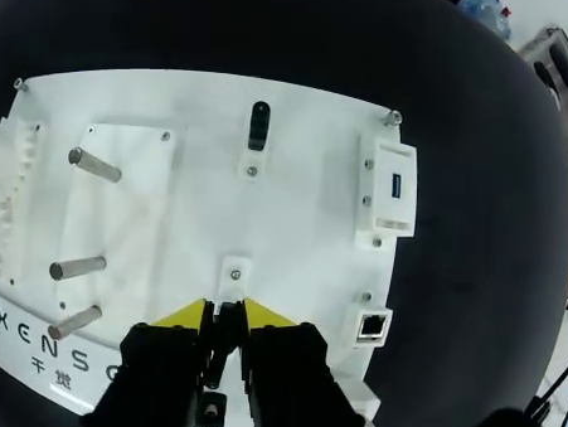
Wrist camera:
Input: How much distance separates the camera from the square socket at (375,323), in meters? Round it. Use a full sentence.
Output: The camera sees the square socket at (375,323) at a depth of 0.13 meters.
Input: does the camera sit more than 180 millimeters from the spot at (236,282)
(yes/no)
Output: No.
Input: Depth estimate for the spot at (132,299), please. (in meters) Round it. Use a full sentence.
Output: In camera coordinates, the spot at (132,299) has a depth of 0.12 meters.
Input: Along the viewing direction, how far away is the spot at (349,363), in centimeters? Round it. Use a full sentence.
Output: The spot at (349,363) lies at roughly 14 centimeters from the camera.
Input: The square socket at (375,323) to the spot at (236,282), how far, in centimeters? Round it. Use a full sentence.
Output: Measured point to point, the square socket at (375,323) and the spot at (236,282) are 8 centimeters apart.
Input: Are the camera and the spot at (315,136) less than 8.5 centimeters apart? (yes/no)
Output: No.
